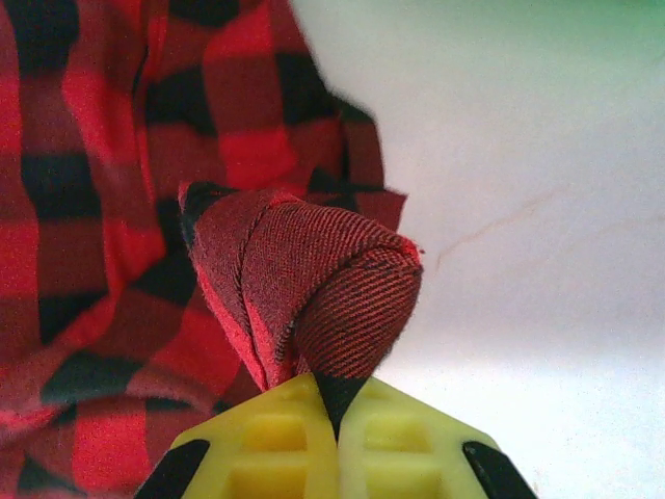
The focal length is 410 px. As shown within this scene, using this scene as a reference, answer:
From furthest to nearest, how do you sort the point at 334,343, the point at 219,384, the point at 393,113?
the point at 393,113, the point at 219,384, the point at 334,343

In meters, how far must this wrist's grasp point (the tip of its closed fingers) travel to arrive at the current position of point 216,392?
0.140

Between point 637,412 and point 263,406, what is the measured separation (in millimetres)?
370

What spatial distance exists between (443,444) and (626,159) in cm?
33.1

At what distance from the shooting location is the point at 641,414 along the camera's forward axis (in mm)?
322

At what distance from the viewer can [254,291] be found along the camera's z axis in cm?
10.5

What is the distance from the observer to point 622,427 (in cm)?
31.9

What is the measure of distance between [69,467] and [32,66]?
21.8 centimetres

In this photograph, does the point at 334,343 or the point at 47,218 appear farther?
the point at 47,218

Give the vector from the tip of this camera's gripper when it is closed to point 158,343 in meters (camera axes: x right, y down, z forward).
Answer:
(-0.092, 0.016, 0.121)

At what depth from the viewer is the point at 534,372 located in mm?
300

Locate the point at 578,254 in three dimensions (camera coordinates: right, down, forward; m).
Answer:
(0.184, 0.003, 0.301)

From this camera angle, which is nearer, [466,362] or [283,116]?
[283,116]

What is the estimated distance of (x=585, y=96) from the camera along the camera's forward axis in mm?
294

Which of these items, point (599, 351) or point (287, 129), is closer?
point (287, 129)

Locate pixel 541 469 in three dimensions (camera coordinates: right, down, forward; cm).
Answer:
(16.1, 16.7, 30.7)

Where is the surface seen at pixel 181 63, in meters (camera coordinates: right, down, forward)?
(-0.082, -0.102, 0.223)

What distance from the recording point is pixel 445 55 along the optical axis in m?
0.271

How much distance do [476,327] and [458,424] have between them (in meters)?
0.236

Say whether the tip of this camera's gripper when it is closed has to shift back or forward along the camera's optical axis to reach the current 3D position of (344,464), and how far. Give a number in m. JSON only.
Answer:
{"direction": "back", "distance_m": 0.036}

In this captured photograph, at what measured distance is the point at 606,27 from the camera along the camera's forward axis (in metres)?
0.293

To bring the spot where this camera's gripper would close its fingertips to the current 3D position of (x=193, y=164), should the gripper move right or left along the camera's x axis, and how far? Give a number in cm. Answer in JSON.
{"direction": "left", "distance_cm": 7.5}

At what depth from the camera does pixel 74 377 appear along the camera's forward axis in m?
0.212

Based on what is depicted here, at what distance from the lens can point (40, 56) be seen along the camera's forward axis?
0.210 meters

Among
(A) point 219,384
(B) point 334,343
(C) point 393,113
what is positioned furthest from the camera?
(C) point 393,113

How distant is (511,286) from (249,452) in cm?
27.0

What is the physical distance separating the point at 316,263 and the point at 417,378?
22.5 centimetres
